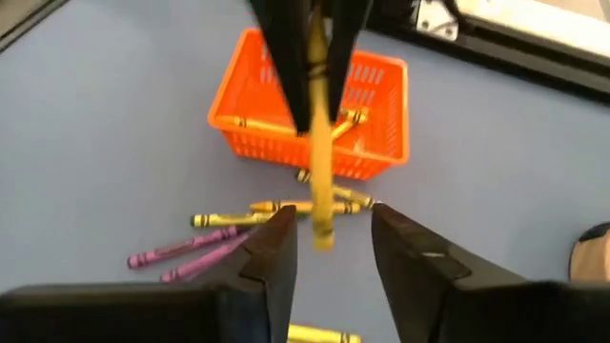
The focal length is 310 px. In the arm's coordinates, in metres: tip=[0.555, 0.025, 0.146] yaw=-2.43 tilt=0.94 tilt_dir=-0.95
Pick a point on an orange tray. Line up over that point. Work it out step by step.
Orange tray: at (382, 95)
Going straight down, the gripper lands at: (327, 232)
Error right in the picture ≈ 0.080 m
Error up in the picture ≈ 0.182 m
Picture right, in the arm's axes = (cos(yaw), sin(yaw)) = (cos(-2.43), sin(-2.43)) = (-0.757, -0.653)
Picture up, in the arm's axes = (-sin(yaw), cos(yaw)) = (0.653, -0.757)
Move = error right * picture right + error up * picture up = 0.080 * (-0.757, -0.653) + 0.182 * (0.653, -0.757) = (0.058, -0.190) m
Target = tip + move = (0.555, 0.025) + (0.058, -0.190) = (0.613, -0.165) m
Length of the move = sqrt(0.058^2 + (-0.190)^2) = 0.199 m
Already lined up (within 0.02 m)? 0.199 >= 0.02, so no
